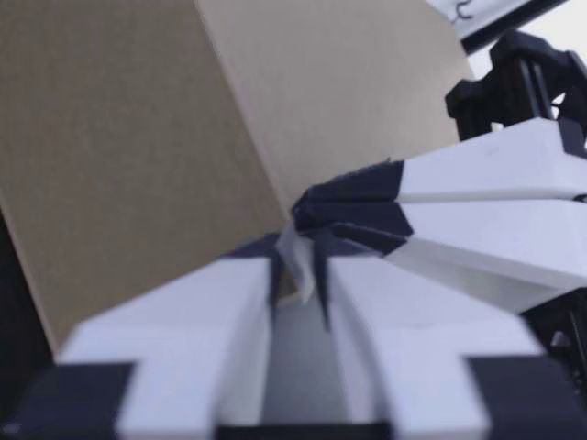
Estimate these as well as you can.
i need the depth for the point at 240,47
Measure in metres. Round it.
About 0.18 m.

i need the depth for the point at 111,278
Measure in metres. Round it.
About 0.20 m.

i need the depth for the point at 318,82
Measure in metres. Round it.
About 0.22 m.

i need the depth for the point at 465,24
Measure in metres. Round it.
About 0.67 m.

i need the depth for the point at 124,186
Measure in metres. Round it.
About 0.19 m.

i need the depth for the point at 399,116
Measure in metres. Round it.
About 0.29 m.

